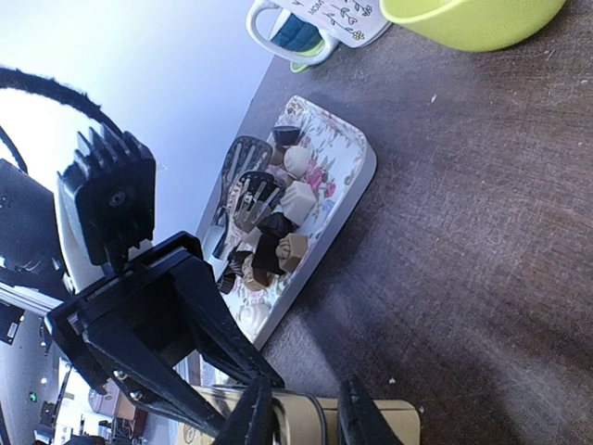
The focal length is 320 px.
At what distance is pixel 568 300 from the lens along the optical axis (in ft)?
0.240

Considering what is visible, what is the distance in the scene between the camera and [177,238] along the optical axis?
174 mm

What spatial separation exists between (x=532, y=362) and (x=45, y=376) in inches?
192.06

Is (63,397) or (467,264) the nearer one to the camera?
(467,264)

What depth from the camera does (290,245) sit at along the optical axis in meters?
0.221

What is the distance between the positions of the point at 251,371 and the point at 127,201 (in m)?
0.090

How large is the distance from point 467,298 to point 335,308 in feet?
0.286

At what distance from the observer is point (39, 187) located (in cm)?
15.2

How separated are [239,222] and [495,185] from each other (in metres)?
0.221

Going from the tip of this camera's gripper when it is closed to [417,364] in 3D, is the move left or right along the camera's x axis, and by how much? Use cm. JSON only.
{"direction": "right", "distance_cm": 4.8}

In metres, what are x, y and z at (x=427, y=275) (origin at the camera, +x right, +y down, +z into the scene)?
(0.056, 0.025, 0.131)

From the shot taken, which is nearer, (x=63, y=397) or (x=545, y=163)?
(x=545, y=163)

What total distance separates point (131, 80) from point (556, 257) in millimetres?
801

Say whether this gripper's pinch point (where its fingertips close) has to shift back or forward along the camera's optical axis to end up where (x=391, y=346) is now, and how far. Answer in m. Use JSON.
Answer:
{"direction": "forward", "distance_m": 0.042}

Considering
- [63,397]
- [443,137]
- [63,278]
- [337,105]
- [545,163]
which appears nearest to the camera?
[545,163]

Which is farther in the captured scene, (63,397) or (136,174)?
(63,397)

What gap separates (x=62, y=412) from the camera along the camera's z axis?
2.454 metres

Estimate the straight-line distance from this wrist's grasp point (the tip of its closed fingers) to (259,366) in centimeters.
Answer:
4.2

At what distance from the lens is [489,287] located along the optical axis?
0.102m

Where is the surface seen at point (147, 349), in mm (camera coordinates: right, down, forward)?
(-66, 55, 117)

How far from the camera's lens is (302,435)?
3.16 inches

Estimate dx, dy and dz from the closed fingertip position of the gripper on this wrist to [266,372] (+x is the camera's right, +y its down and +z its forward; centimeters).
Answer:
(-1.7, 1.2, 3.5)

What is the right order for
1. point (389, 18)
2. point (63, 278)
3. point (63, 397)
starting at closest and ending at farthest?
1. point (389, 18)
2. point (63, 278)
3. point (63, 397)

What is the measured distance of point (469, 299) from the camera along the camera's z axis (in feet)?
0.355

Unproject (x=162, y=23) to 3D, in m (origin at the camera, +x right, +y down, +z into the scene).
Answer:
(-0.330, -0.469, 0.599)

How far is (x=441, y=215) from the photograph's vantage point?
0.135 metres

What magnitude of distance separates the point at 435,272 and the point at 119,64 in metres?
0.779
